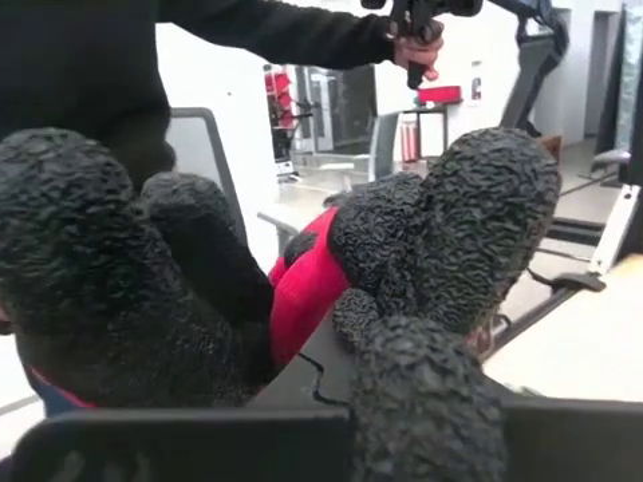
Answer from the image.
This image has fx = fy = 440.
Q1. checking depth order, point (478,103) or point (425,240) nearer the camera?
A1. It looks like point (425,240) is nearer.

Q2. how far away is point (192,255) from the camera in this shot
A2. Close to 3.9 in.

Q3. If you measured from the camera, would point (591,370) or point (192,146) be closer?
A3. Point (591,370) is in front.

Q4. From this vantage point, how far off is point (264,48)?
A4. The depth is 27.4 in.

Q5. Estimate depth: point (363,230).
A5. Close to 3.4 in.

Q6. How far does point (264,48) sit from point (363,230)?
A6. About 27.1 in, straight-line.

